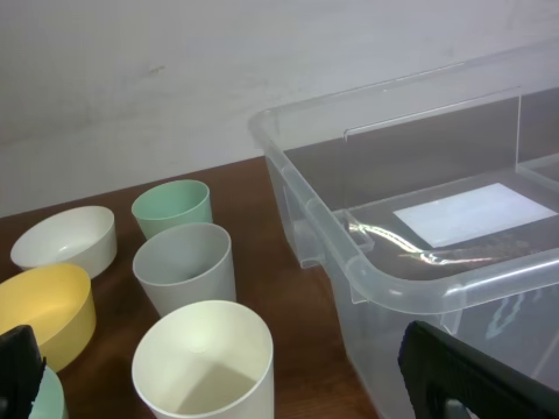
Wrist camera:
<question>Suppose the teal cup moved straight down the image without any sideways drift. Would it end up in the left half of the frame?
[A] yes [B] no</question>
<answer>[A]</answer>
<question>To tap the teal cup on the edge farthest from the gripper, which edge should the gripper aim for, left or right as seen by the camera?
[A] left [B] right</question>
<answer>[A]</answer>
